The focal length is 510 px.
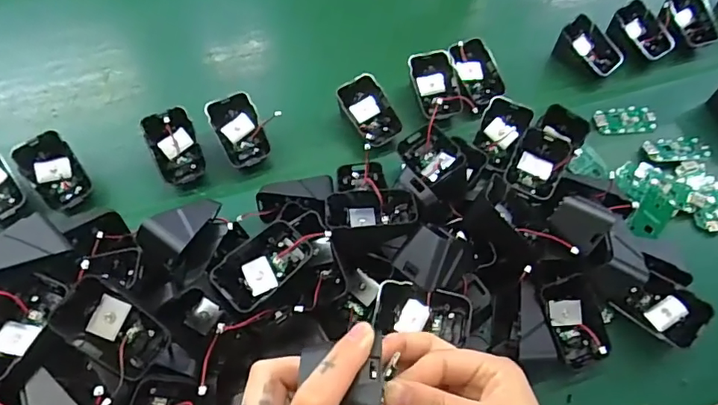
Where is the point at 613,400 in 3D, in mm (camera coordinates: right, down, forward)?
(200, 155, 403)

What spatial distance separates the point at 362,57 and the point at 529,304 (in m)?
0.49

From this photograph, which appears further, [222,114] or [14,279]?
[222,114]

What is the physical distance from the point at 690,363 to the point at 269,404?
36.5 centimetres

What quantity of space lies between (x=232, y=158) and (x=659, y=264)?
393mm

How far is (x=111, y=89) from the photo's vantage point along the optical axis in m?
0.54

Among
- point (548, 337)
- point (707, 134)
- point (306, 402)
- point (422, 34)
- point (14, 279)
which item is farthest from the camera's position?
point (422, 34)

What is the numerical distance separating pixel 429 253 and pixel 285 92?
46.1 centimetres

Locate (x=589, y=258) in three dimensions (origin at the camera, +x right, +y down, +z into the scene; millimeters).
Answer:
(186, 45, 412)

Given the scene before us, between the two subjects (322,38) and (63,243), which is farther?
(322,38)

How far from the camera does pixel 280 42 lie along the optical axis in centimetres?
74.7

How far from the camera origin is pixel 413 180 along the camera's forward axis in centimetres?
41.2

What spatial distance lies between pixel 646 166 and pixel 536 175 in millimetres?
139

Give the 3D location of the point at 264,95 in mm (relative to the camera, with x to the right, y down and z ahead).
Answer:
(-138, -157, 749)

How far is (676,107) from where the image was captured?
53.8 cm

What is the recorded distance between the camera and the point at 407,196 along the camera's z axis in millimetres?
404

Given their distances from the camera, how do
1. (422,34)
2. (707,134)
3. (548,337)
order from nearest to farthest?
(548,337)
(707,134)
(422,34)

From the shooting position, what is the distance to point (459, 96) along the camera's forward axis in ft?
1.71

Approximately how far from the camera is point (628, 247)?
41.3cm

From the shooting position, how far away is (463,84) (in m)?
0.53

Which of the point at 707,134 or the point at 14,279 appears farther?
the point at 707,134

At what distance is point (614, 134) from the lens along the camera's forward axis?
20.73 inches

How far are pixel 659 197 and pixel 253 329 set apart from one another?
1.280ft
